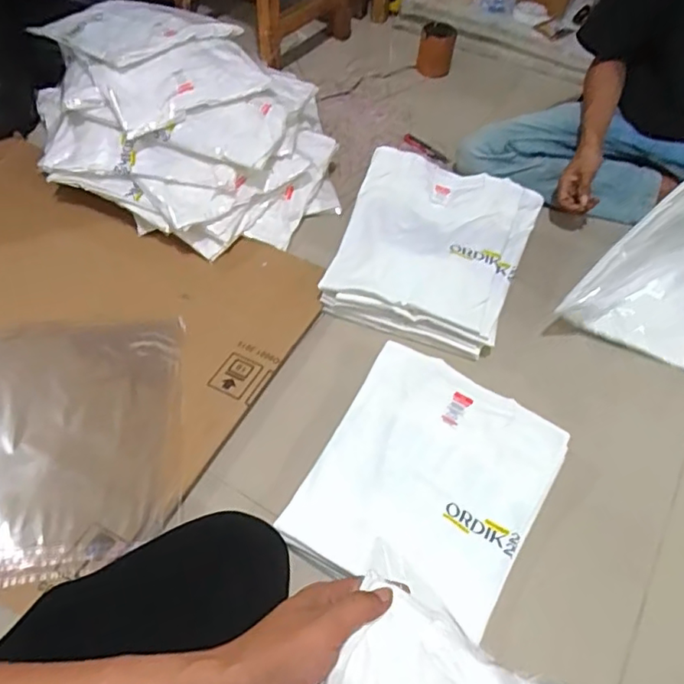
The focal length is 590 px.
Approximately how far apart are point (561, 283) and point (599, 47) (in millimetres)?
470

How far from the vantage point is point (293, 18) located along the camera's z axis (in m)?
1.345

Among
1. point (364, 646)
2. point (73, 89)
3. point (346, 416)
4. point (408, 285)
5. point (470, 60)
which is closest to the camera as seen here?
point (364, 646)

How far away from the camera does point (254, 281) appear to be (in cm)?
100.5

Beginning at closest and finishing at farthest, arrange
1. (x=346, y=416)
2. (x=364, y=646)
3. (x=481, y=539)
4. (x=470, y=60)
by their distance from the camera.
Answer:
1. (x=364, y=646)
2. (x=481, y=539)
3. (x=346, y=416)
4. (x=470, y=60)

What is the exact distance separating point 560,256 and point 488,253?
197 mm

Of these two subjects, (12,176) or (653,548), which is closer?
(653,548)

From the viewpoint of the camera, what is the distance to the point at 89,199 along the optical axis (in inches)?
42.20

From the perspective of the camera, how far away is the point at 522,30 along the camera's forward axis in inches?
57.65

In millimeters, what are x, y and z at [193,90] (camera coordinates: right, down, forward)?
(-251, -426, 993)

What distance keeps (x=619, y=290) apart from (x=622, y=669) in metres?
0.537

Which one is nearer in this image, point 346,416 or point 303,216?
point 346,416

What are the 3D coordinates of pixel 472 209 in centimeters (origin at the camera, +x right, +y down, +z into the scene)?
(22.9, -23.3, 103.0)

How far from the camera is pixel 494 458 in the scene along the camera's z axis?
2.643 feet

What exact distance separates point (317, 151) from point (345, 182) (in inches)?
4.78

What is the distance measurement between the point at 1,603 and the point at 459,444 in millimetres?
601

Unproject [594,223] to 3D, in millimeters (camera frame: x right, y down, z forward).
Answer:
(488, -229, 1136)

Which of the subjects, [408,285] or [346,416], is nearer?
[346,416]

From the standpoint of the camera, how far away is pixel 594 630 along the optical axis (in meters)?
0.740

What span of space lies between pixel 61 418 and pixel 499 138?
89.4cm

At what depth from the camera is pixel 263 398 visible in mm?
894

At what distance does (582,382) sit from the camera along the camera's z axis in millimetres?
938

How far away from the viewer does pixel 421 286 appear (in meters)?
0.925
